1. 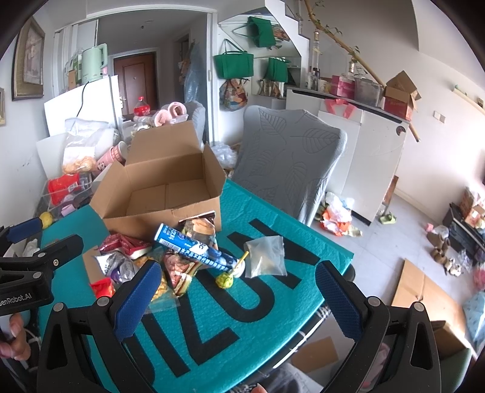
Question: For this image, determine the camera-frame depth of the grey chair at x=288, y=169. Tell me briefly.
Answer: Approximately 61.2 cm.

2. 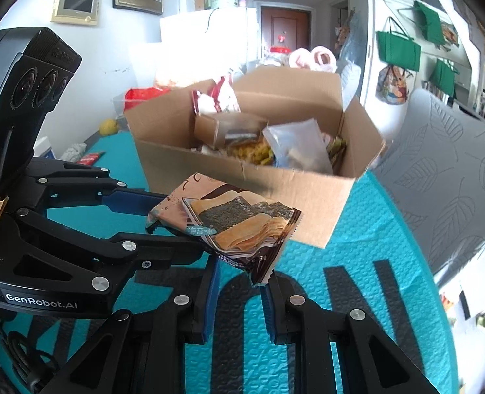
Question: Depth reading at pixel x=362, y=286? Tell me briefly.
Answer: Approximately 15.7 cm.

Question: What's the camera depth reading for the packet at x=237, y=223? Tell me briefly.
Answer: Looks like 11.9 cm.

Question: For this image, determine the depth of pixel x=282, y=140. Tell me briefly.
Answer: Maybe 23.2 cm.

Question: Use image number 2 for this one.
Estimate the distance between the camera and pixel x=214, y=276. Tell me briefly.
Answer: The depth is 9.4 cm.

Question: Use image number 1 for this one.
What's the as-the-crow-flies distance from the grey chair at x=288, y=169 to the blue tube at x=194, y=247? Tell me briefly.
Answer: Looks like 45.8 cm.

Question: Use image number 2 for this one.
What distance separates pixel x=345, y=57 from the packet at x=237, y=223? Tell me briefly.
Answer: Close to 229.7 cm.

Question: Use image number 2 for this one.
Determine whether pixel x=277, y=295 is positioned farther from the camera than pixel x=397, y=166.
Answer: nope

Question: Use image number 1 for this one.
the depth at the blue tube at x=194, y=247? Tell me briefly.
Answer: Around 26.4 cm.

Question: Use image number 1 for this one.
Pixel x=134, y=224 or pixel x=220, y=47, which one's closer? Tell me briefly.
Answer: Pixel x=134, y=224 is closer.

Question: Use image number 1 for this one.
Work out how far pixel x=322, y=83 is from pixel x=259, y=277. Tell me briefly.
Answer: Estimated: 172.5 cm.

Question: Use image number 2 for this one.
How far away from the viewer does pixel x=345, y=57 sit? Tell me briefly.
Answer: 151.5 cm, roughly.

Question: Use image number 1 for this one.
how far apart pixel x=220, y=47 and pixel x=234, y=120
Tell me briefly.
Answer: Straight line: 98.1 cm.

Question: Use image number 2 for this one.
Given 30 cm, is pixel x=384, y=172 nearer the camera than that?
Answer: nope

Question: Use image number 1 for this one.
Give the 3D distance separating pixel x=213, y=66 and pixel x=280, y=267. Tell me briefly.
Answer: Approximately 215.5 cm.

